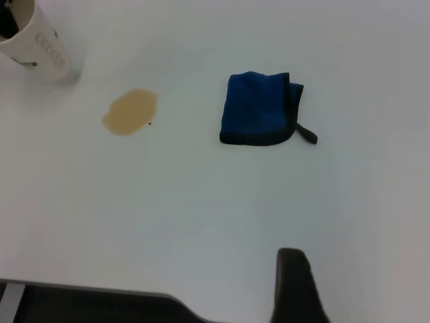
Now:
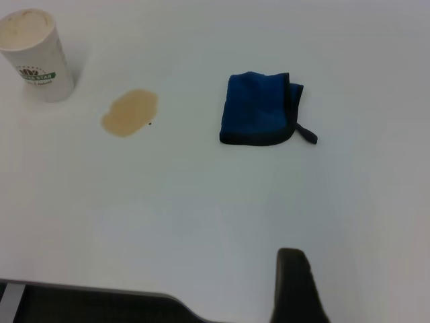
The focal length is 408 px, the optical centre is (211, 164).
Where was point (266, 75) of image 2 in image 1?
[266, 75]
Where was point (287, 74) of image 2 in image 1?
[287, 74]
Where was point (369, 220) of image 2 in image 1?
[369, 220]
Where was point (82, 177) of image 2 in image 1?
[82, 177]
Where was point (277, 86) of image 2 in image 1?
[277, 86]
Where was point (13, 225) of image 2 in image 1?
[12, 224]
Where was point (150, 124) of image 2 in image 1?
[150, 123]
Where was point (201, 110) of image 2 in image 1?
[201, 109]
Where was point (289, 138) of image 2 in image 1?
[289, 138]
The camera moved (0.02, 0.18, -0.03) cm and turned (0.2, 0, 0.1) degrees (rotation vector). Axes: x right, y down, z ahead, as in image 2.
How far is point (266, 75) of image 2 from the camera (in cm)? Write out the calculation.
In image 1: (266, 75)
Lens distortion: small
Without the rotation = (266, 75) rotated by (-0.2, 0, -0.1) degrees = (266, 76)
Shift in y = 76 - 75 = 1 px, too small to triangulate
Estimated depth ≈ 64.3 cm
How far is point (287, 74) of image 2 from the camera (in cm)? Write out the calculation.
In image 1: (287, 74)
Lens distortion: small
Without the rotation = (287, 74) rotated by (-0.2, 0, -0.1) degrees = (287, 75)
Shift in y = 75 - 74 = 1 px, too small to triangulate
Estimated depth ≈ 61.7 cm
